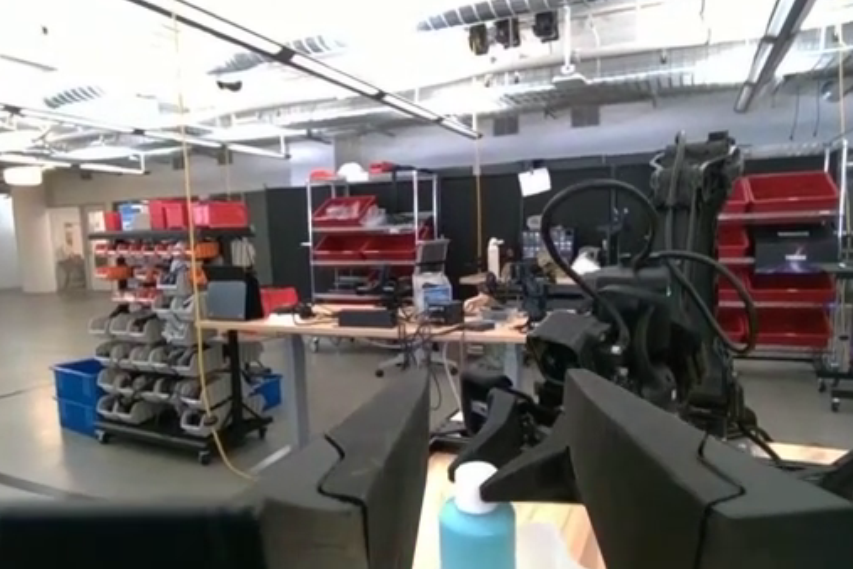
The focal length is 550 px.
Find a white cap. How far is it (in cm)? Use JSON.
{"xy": [473, 473], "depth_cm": 34.6}
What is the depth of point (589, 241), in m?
4.747
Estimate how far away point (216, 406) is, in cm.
288.5
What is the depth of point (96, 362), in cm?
337.1
